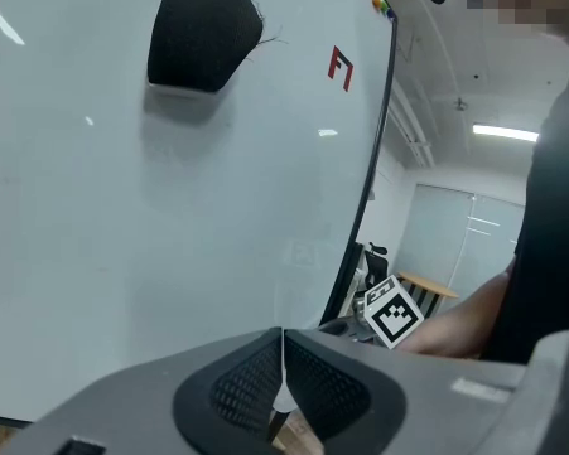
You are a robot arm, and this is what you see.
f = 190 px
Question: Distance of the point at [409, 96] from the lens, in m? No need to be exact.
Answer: ~2.25 m

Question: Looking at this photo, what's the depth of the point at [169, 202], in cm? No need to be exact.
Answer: ~15 cm

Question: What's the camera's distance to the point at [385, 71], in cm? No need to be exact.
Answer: ~30 cm

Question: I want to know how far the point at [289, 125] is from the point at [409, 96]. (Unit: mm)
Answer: ~3316 mm

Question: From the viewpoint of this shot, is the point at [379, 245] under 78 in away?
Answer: no

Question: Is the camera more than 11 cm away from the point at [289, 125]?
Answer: yes

